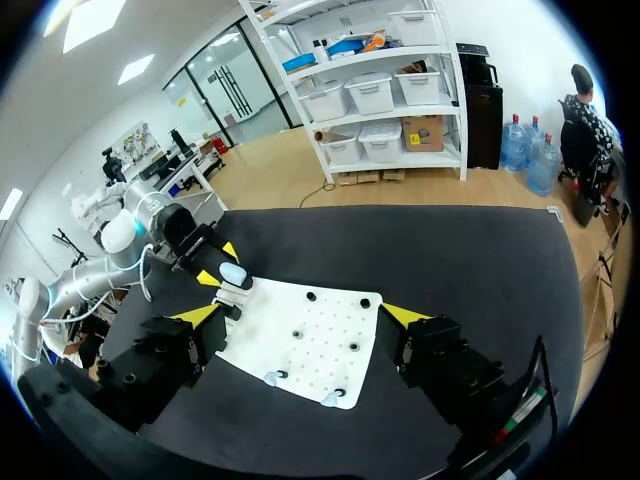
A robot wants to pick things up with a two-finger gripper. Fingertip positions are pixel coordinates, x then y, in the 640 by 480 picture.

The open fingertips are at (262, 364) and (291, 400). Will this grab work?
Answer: Yes

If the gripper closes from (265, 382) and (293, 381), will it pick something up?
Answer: Yes

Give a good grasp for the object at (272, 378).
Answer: [[273, 368], [284, 390]]

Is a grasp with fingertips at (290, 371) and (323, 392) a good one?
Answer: No

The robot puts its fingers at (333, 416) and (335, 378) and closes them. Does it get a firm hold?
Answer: Yes

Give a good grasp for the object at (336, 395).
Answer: [[322, 389], [348, 404]]

